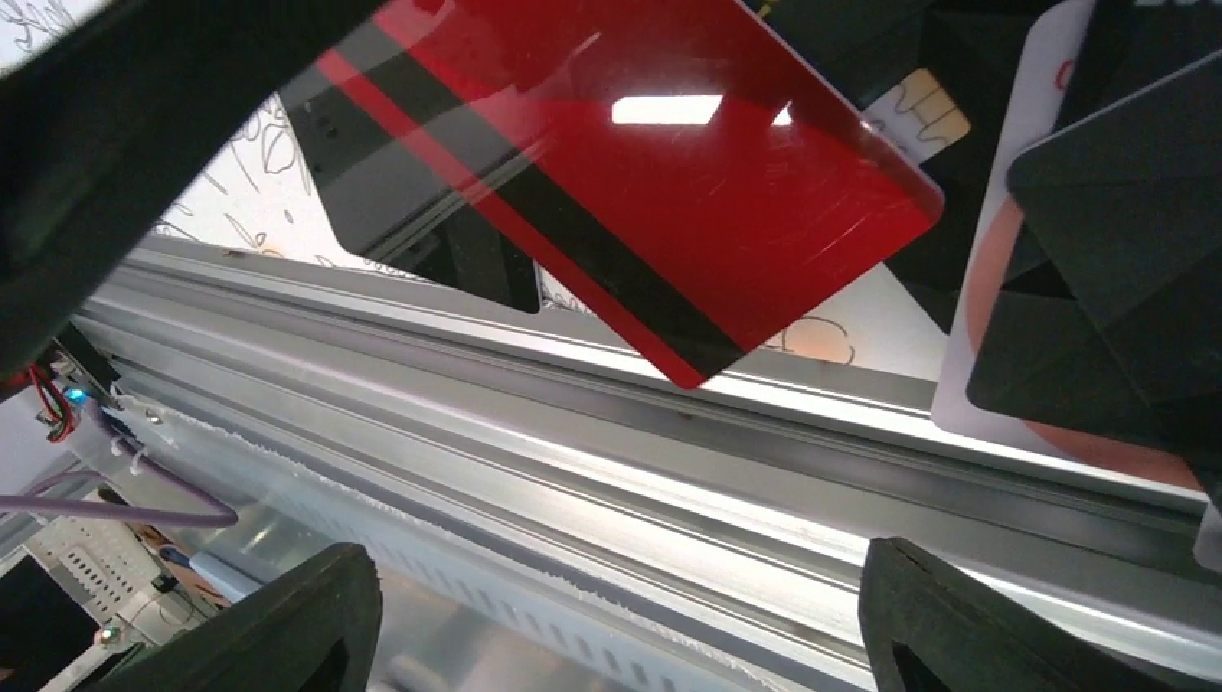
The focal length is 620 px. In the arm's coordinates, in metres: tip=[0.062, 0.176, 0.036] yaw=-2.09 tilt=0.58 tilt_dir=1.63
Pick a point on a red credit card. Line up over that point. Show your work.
Red credit card: at (711, 195)
Going straight down, the gripper lands at: (719, 413)
Offset right in the picture ~ -0.002 m
Offset up in the picture ~ 0.050 m
Picture right, in the arm's axes = (cos(yaw), sin(yaw)) = (cos(-2.09), sin(-2.09)) = (-0.496, -0.868)
Picture up, in the arm's axes = (-sin(yaw), cos(yaw)) = (0.868, -0.496)
Move = offset right * picture right + offset up * picture up = -0.002 * (-0.496, -0.868) + 0.050 * (0.868, -0.496) = (0.044, -0.023) m
Goal = tip + move = (0.062, 0.176) + (0.044, -0.023) = (0.106, 0.153) m
Length of the move = sqrt(0.044**2 + (-0.023)**2) = 0.050 m
Lined up before the move (within 0.02 m)? 0.050 >= 0.02, so no
